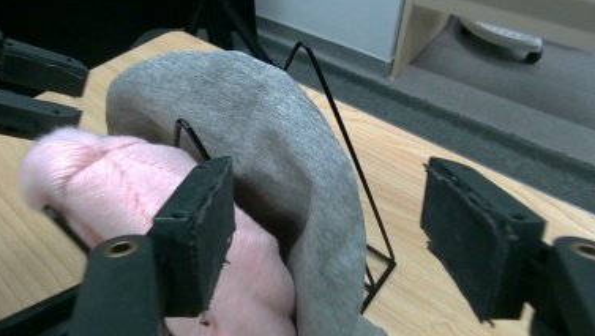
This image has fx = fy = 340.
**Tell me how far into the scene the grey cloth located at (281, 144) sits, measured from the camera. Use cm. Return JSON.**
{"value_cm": 13.5}

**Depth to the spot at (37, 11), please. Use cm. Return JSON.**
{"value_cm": 113.9}

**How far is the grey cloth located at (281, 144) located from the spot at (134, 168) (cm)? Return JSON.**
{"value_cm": 5.5}

